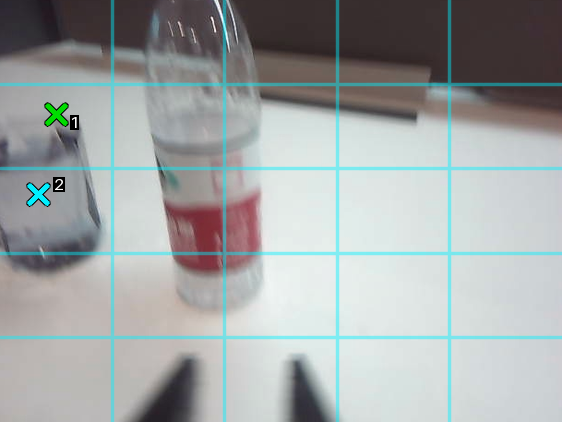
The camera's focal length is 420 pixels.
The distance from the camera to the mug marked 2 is 29 cm.
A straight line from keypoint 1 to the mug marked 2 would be 41 cm long.
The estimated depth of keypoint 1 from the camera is 63 cm.
